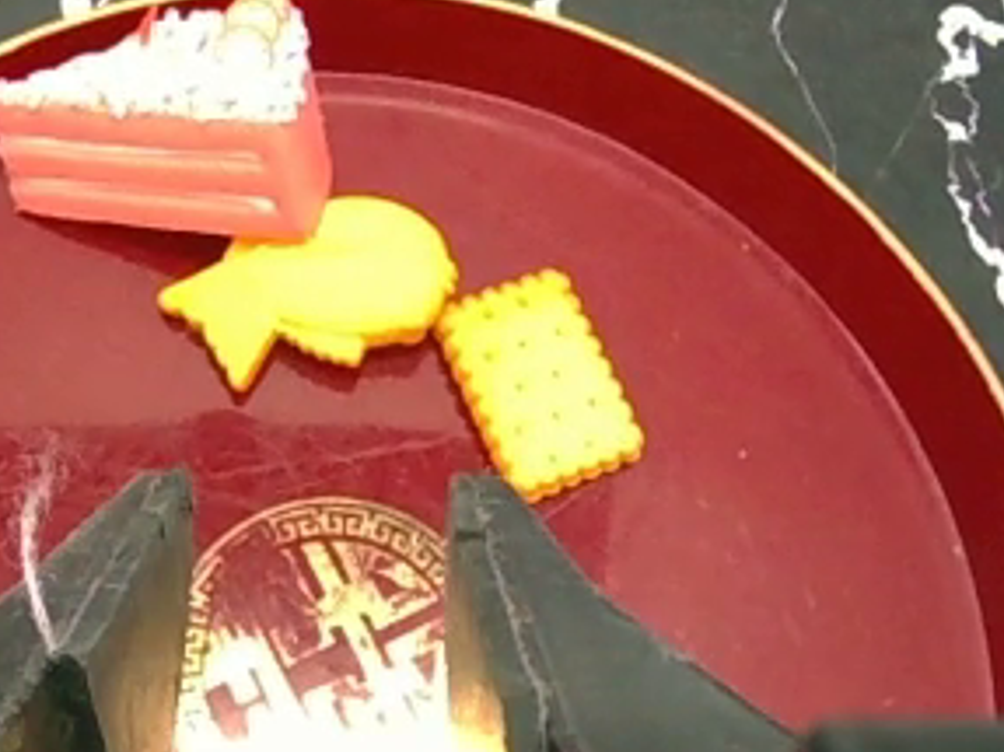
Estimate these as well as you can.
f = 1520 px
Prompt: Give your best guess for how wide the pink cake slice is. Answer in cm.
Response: 4.3 cm

